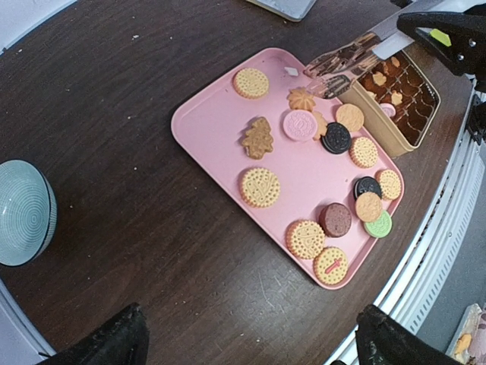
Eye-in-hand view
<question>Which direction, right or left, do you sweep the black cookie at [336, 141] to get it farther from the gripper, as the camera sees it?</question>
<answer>right</answer>
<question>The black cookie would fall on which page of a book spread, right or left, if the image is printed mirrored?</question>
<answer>left</answer>
